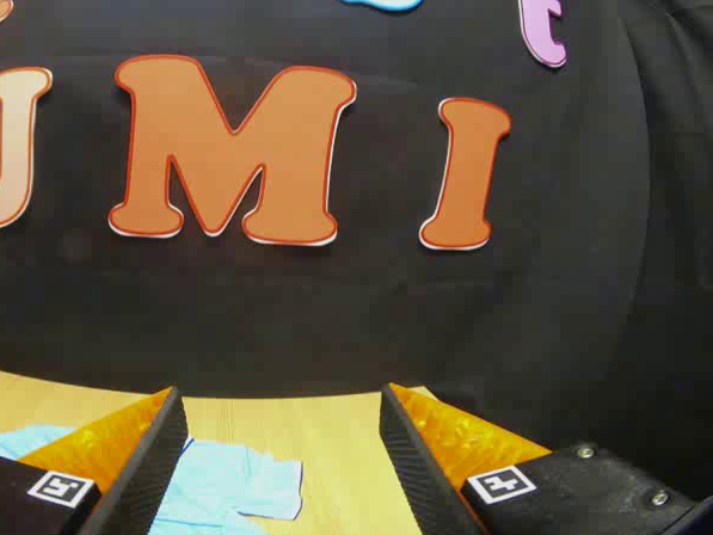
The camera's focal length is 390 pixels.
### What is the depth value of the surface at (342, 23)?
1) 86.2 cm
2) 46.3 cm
2

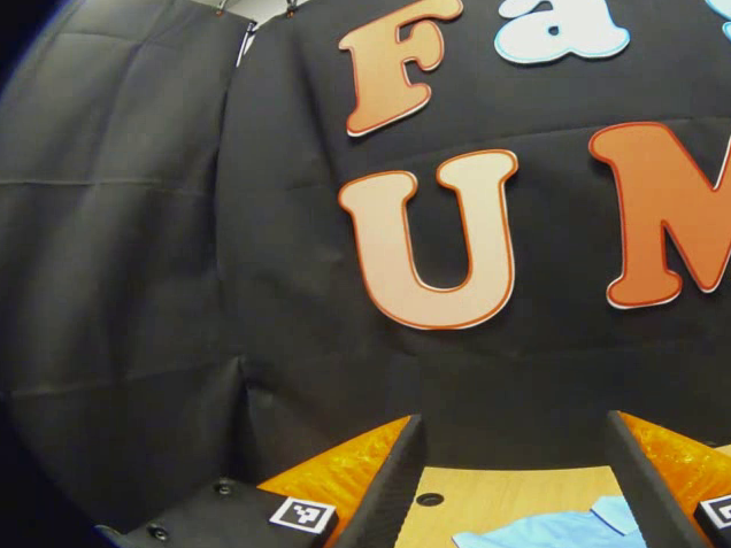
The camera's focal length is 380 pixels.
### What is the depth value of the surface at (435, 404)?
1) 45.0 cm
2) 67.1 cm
2

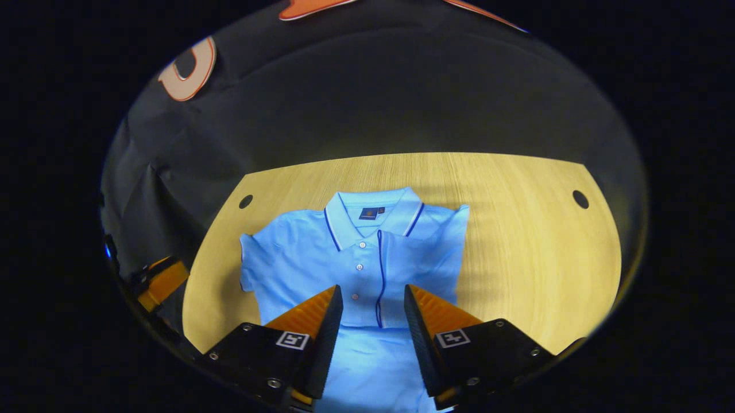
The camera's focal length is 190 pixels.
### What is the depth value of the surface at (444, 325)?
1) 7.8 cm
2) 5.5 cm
1

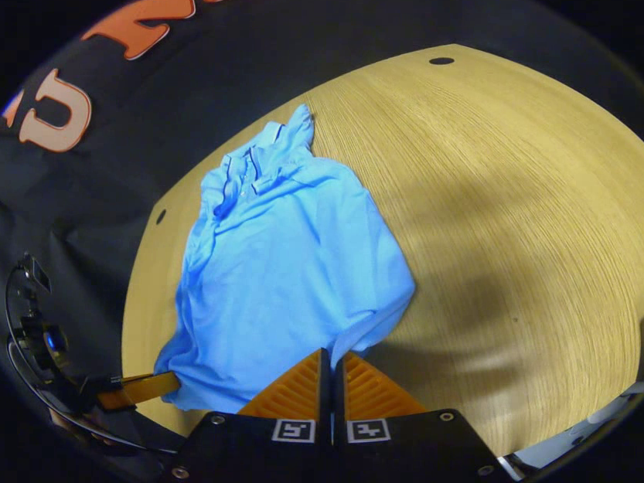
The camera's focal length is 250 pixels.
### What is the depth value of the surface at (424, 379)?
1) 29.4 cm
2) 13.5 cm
2

